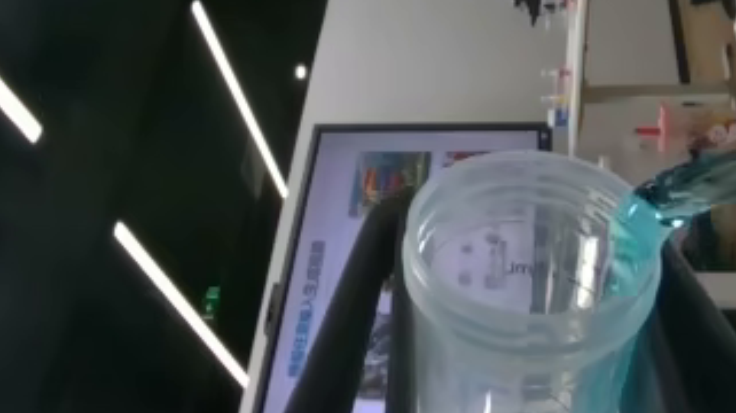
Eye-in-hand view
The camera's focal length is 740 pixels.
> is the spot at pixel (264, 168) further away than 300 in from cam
nope
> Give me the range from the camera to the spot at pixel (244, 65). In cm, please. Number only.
629.1
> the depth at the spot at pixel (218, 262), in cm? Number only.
597.5
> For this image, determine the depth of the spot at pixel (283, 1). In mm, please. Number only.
6740
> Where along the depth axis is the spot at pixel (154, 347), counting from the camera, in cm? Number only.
531.0
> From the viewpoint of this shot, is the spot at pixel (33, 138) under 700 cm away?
yep
